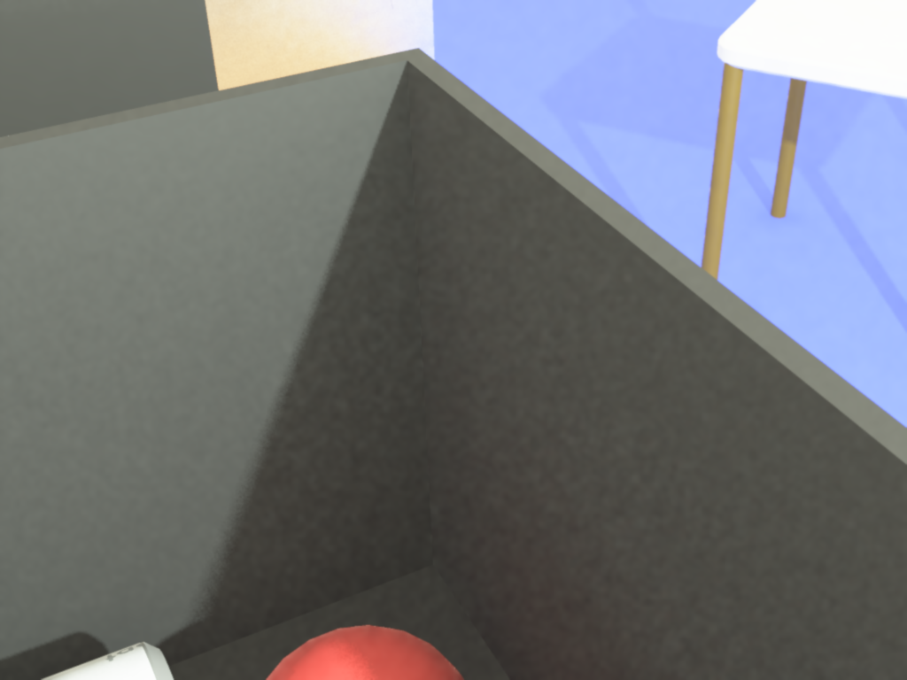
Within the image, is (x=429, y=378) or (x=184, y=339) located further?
(x=429, y=378)

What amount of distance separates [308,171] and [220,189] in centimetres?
2.8

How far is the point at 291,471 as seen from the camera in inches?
16.68

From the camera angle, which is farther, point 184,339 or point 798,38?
point 798,38

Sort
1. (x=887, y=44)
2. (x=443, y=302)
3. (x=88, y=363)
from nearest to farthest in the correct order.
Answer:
(x=88, y=363) < (x=443, y=302) < (x=887, y=44)

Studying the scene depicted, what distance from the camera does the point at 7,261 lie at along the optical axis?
33.4 cm

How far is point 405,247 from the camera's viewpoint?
39.5 cm

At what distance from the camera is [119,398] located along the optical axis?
375 millimetres

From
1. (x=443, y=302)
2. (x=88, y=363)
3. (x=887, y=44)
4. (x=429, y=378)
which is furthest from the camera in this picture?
(x=887, y=44)

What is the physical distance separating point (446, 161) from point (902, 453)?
7.11 inches

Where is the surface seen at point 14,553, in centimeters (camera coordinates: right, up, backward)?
(-14.3, -7.0, -38.7)

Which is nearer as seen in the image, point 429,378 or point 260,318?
point 260,318

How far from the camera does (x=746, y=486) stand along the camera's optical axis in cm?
25.5

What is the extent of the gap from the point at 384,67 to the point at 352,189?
0.132 ft

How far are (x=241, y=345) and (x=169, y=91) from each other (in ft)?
0.38

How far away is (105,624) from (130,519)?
4.7 centimetres

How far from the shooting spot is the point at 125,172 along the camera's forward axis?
1.103 feet

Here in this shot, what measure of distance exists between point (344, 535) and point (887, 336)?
1.55 m

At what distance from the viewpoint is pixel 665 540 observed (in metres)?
0.30

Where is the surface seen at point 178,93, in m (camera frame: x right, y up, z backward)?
(-0.102, 0.092, -0.442)

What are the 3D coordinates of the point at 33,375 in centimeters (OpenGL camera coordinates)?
(-12.6, -1.1, -35.7)

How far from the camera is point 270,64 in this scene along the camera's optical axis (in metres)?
0.85

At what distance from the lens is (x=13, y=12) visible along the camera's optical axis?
40.6 cm
